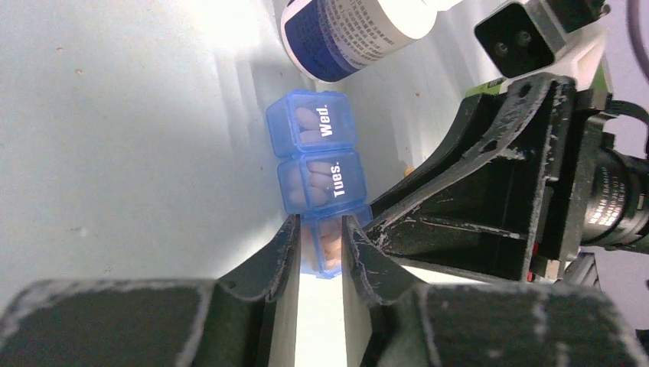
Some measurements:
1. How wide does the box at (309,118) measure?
2.9 cm
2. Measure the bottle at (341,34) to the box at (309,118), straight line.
4.2 cm
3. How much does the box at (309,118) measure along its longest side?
4.1 cm
